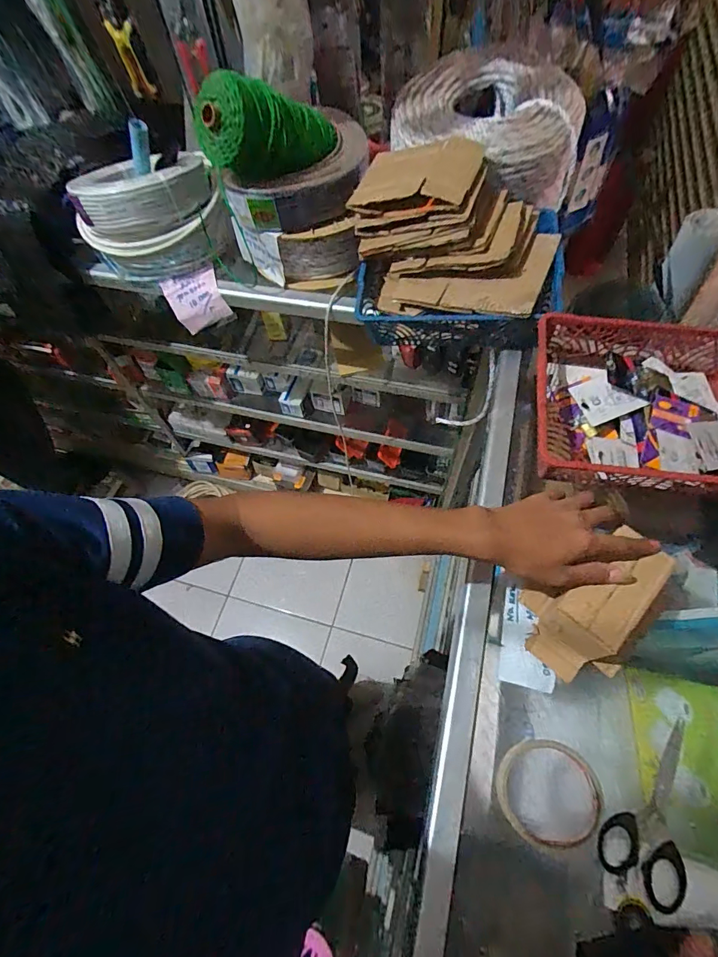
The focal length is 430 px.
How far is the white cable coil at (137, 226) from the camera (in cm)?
79.6
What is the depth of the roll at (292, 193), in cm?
71.3
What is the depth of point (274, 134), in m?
0.57
